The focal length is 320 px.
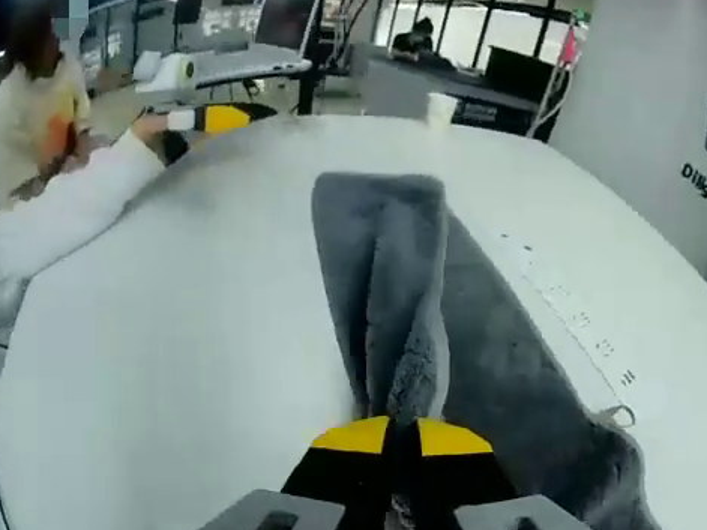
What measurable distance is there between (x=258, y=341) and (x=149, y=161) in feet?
0.832

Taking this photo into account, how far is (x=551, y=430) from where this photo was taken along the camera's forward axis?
0.172m

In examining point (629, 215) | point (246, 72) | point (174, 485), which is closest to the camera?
point (174, 485)

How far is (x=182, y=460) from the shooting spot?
146 millimetres

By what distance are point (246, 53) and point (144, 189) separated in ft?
1.447

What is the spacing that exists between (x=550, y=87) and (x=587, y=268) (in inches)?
96.39

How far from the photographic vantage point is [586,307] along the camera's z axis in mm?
287

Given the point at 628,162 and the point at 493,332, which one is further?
the point at 628,162

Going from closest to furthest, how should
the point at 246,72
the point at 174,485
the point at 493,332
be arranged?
the point at 174,485, the point at 493,332, the point at 246,72

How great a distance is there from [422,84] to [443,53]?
299.6cm

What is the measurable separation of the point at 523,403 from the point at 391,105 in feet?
8.904

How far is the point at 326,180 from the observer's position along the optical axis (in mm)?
388

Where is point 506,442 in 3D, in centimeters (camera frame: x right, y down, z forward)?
(9.5, 11.4, 16.2)

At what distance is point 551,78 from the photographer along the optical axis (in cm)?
184.5

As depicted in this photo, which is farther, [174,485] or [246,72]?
[246,72]

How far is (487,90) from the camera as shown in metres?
1.892

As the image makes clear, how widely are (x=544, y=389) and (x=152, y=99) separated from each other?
1.614ft

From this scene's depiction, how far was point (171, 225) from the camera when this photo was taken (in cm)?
31.1

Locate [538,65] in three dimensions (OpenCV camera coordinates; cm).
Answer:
(181.4, -209.9, 237.5)

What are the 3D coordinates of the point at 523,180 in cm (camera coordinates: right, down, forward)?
(32.6, -16.8, 54.0)

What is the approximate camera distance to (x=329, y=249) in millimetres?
297

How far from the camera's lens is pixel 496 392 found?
19.8cm

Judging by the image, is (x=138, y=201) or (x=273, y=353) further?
(x=138, y=201)
